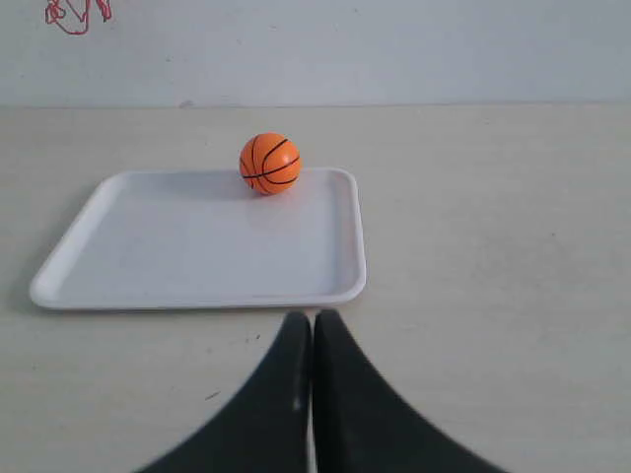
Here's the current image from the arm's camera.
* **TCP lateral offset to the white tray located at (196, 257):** left 0.095 metres
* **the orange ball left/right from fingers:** left 0.037 metres
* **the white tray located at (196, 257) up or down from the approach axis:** down
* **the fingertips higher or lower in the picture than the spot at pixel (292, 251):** lower
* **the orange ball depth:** 0.447 metres
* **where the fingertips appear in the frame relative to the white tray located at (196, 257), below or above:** below
